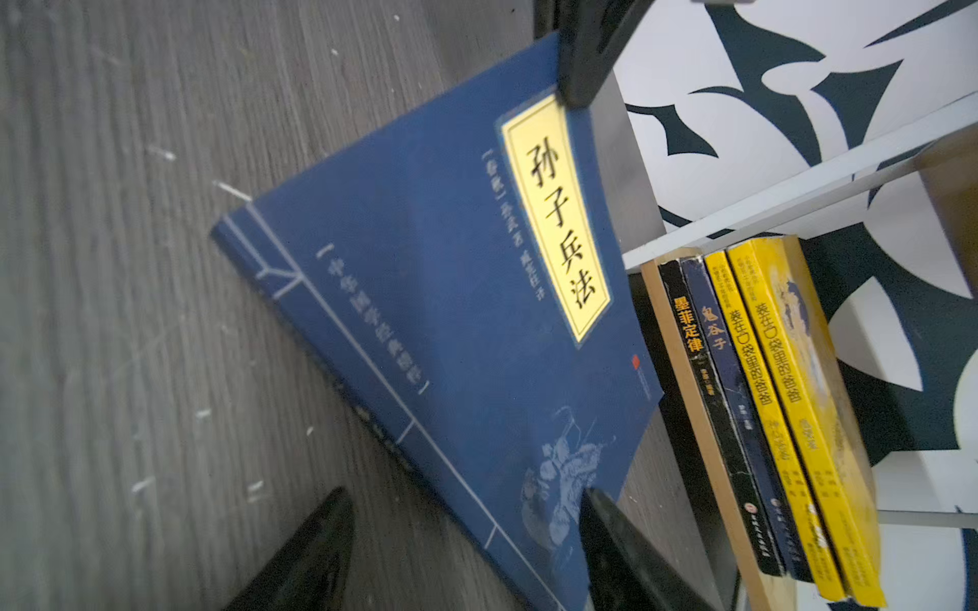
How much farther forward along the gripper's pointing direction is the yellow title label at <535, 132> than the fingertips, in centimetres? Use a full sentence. Only counting the approach direction, the yellow title label at <535, 132> is forward of the fingertip plane by 7.7 centimetres.
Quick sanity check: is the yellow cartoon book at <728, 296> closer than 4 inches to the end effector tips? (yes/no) no
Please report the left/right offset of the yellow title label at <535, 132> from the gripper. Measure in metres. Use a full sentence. The lateral offset of the yellow title label at <535, 132> from the gripper fingertips is 0.026 metres to the right.
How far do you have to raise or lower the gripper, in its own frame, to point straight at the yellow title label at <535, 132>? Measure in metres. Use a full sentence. In the end effector's frame, the vertical correction needed to align with the yellow title label at <535, 132> is 0.085 metres up.
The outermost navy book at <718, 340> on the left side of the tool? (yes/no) no
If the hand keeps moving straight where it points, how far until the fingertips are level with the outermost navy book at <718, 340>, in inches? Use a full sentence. The remaining forward travel before the fingers are even with the outermost navy book at <718, 340> is 5.4 inches.
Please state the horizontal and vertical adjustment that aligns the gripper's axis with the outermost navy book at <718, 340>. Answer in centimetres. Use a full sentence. In the end effector's frame, pointing the fingers straight at the outermost navy book at <718, 340> calls for a shift of 17.5 centimetres to the right and 3.6 centimetres down.
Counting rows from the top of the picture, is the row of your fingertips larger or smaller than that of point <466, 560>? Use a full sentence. The row number is smaller for the fingertips.
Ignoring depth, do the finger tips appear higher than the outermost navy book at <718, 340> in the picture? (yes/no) No.
